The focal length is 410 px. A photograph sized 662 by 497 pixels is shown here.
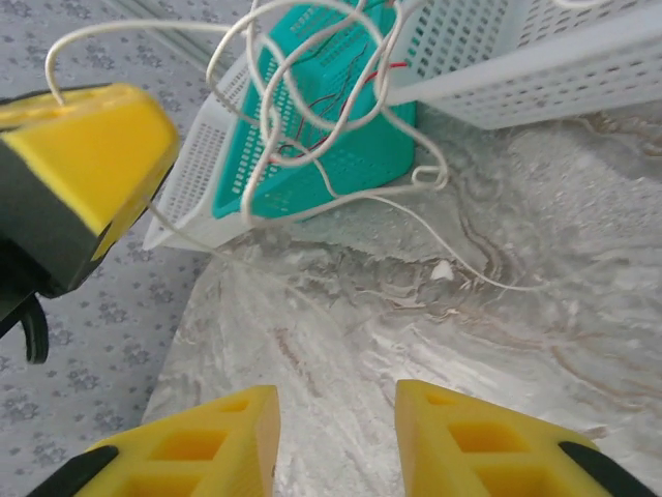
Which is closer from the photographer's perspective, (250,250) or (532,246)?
(532,246)

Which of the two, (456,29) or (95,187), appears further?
(456,29)

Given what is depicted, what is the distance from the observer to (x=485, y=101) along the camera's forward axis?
0.940 ft

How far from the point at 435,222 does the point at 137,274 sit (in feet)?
1.911

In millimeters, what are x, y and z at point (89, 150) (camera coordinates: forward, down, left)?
(114, -28, 69)

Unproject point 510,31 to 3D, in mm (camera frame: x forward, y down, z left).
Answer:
(369, -200, -164)

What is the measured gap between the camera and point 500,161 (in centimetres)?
33.2

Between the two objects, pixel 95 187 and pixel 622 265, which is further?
pixel 622 265

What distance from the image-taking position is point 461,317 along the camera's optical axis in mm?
300

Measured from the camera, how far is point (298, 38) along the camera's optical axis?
2.025 ft

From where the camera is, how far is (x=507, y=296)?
11.05 inches

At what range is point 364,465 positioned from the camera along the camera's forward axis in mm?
311

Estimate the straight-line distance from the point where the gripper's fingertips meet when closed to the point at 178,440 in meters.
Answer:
0.036

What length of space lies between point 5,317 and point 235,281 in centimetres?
46.6

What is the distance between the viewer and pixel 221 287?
63.7cm

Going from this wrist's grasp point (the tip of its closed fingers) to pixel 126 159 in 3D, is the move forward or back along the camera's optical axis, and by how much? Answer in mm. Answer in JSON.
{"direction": "forward", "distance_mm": 26}

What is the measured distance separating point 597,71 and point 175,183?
674mm

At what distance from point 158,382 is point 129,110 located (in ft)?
2.134

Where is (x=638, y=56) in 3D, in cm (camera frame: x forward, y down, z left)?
(20.7, -9.9, -15.8)

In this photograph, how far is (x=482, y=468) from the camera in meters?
0.058

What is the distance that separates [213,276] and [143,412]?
28.7 cm

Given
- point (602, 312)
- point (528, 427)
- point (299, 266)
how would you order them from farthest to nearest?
point (299, 266), point (602, 312), point (528, 427)

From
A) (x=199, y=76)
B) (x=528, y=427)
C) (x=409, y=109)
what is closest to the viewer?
(x=528, y=427)

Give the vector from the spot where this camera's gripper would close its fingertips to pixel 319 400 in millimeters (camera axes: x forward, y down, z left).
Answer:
(283, 106, 13)

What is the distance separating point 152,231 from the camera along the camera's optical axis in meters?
0.689

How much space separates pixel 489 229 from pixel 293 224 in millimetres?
292

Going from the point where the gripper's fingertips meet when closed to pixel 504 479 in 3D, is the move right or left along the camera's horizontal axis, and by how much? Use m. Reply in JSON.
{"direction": "right", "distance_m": 0.024}
